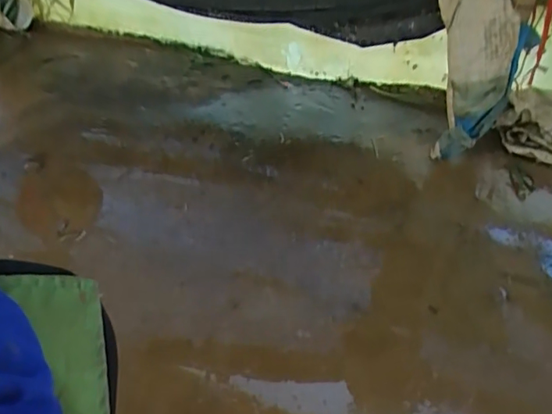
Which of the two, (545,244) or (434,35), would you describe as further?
(434,35)

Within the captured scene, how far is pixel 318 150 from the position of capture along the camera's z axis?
3.916 feet

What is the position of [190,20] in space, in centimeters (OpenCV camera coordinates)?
(-22.0, -47.8, 134.5)

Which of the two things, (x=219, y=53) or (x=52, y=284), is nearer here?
(x=52, y=284)

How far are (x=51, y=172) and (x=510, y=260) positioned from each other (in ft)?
3.269

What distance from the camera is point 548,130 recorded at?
1.137 meters

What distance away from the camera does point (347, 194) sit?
1.172 m

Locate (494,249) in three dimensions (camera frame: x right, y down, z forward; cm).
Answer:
(45.1, 8.8, 106.5)

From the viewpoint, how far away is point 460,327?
0.831 metres

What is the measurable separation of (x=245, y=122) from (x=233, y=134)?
0.140 feet

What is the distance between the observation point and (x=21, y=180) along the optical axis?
3.871ft

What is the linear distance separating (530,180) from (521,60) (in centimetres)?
25.2

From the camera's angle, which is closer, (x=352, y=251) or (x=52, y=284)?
(x=52, y=284)

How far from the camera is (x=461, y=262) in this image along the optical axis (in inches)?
45.48

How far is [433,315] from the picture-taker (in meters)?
0.869

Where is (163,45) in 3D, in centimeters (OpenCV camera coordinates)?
(-32.0, -46.0, 149.7)

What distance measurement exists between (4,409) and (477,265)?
1.049 m

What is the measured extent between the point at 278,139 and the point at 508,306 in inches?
24.14

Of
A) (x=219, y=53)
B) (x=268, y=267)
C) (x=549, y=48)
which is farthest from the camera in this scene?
(x=219, y=53)

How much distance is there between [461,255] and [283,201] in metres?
0.407

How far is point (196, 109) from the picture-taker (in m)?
1.371

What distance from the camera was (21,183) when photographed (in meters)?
1.181

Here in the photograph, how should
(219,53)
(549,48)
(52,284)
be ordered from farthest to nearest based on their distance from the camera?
(219,53) → (549,48) → (52,284)
